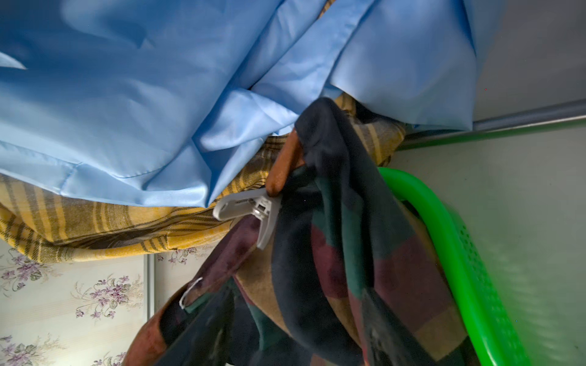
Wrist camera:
Compared with the jaws, the green tray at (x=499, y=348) is off to the right.
For the arm to point straight at the green tray, its up/down shift in the gripper's own frame is 36 millimeters down.
